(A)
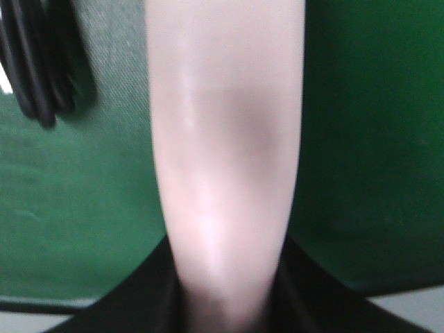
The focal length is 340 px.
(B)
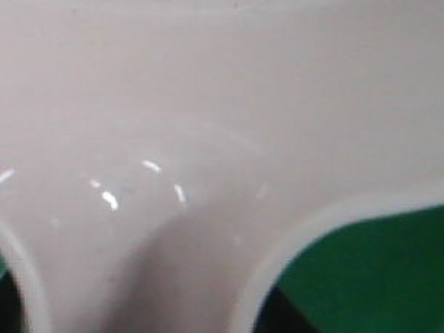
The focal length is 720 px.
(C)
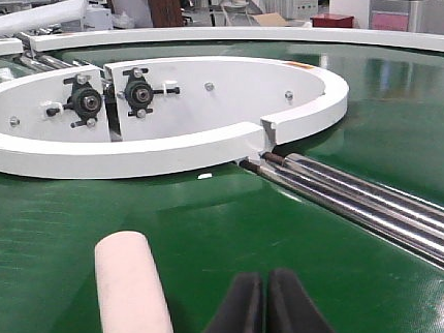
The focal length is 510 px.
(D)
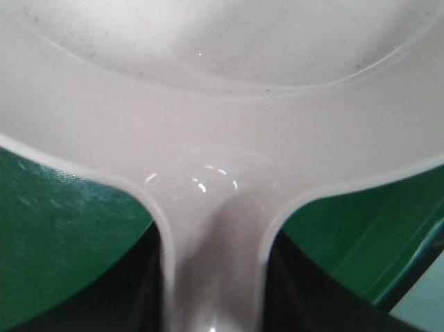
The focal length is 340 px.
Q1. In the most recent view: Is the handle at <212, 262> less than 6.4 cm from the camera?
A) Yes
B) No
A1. B)

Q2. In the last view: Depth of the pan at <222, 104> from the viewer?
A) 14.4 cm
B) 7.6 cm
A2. A)

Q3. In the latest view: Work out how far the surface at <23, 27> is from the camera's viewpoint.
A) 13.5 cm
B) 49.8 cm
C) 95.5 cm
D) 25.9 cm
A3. A)

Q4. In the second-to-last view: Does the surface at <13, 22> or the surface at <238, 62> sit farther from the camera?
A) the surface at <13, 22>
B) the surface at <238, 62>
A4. A)

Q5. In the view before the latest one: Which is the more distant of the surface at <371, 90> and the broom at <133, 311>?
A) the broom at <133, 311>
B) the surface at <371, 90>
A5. B)

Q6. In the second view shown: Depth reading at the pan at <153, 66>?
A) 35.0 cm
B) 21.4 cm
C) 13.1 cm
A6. C)

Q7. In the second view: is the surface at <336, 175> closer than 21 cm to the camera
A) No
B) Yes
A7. B)

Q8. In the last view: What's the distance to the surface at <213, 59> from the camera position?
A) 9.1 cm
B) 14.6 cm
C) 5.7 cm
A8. B)

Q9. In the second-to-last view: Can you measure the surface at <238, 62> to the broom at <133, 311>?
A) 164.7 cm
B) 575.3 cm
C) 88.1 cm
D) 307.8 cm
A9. C)

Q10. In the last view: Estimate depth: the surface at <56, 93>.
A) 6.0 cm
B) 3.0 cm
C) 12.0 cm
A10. C)

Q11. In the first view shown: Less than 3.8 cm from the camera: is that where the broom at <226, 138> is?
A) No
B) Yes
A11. A)

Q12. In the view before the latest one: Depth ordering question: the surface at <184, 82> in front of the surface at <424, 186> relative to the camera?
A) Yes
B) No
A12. B)

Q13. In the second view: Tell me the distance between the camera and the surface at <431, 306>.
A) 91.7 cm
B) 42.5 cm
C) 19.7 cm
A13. C)

